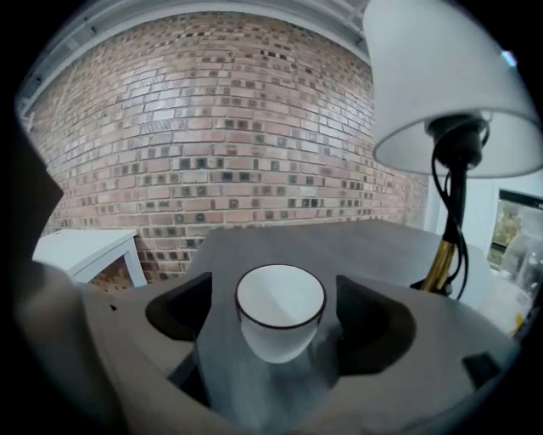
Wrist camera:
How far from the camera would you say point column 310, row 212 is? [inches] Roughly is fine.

27 inches

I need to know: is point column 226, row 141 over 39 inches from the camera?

Nope

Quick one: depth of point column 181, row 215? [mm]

495 millimeters

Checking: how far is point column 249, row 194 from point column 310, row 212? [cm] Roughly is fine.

34 centimeters

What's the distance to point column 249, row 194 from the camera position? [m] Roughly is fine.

0.57 meters

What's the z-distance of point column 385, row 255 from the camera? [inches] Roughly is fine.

12 inches

